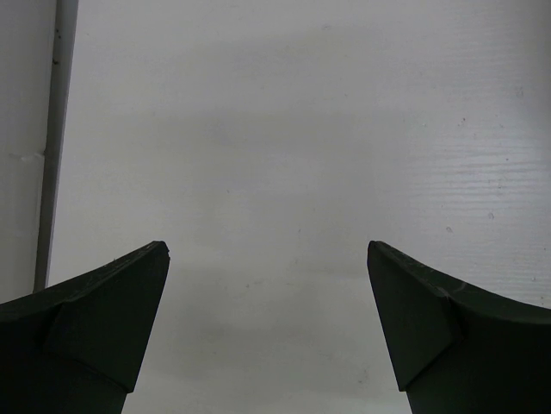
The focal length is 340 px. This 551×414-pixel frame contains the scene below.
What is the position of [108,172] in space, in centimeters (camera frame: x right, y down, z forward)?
(-14.9, -3.4, 29.6)

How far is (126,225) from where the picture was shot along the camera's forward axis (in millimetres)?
284

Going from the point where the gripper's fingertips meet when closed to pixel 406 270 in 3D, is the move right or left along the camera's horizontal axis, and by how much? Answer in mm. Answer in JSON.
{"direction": "right", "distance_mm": 46}

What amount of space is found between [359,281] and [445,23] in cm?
17.6

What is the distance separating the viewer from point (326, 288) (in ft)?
0.738

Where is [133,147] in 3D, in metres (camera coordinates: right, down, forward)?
(-0.125, -0.056, 0.290)

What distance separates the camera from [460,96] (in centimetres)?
21.0

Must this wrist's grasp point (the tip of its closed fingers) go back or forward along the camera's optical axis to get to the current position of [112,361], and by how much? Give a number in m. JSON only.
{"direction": "back", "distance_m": 0.046}

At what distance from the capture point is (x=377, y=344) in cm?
21.2

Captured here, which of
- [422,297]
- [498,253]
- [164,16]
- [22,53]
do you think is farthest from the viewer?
[22,53]

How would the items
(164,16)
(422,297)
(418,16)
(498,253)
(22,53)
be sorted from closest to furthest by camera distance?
1. (422,297)
2. (498,253)
3. (418,16)
4. (164,16)
5. (22,53)

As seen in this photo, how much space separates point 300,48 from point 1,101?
1.079 feet

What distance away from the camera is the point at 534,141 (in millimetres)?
195

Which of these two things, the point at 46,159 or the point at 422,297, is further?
the point at 46,159

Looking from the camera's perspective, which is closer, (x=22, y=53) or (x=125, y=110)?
(x=125, y=110)

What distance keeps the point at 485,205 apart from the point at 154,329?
0.251 meters

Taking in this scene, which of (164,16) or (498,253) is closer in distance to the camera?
(498,253)

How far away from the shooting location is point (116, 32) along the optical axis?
1.014 ft

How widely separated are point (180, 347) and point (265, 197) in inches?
5.19

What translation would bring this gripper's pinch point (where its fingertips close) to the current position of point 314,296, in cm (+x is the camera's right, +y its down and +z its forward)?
(3.1, 4.1, 7.8)

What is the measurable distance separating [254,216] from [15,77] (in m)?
0.336

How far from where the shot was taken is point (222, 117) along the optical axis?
0.864ft

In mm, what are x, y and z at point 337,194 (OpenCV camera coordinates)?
(41, -12, 229)

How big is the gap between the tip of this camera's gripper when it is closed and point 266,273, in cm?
9.4

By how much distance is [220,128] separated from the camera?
0.263m

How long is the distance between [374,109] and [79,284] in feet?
0.654

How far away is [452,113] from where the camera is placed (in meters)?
0.210
